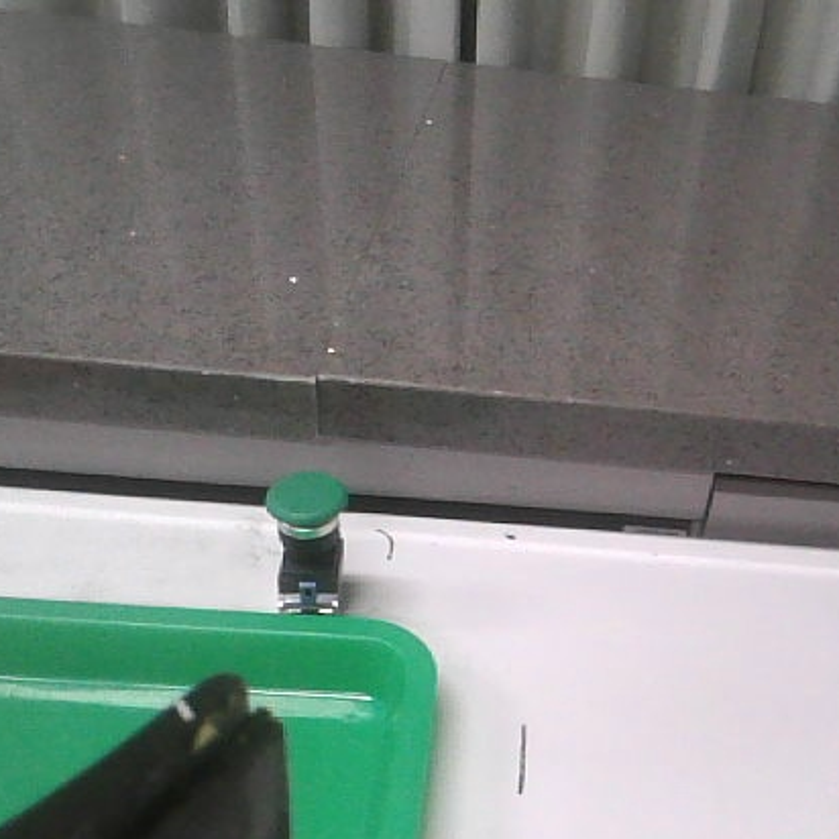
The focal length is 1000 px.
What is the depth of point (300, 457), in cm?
57.5
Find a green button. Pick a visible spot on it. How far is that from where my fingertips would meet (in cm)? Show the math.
Where the fingertips would meet: at (595, 740), depth ≈ 11.7 cm
Green button: at (306, 499), depth ≈ 48.4 cm
Forward = object depth − fingertip depth = 48.4 − 11.7 = 36.7 cm
Right of the fingertips ≈ -13.0 cm
Down from the fingertips ≈ -1.5 cm
Total distance = √(forward² + right² + down²) = √(36.7² + (-13.0)² + (-1.5)²) = 39.0 cm
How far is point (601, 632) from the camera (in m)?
0.537
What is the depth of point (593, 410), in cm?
54.6
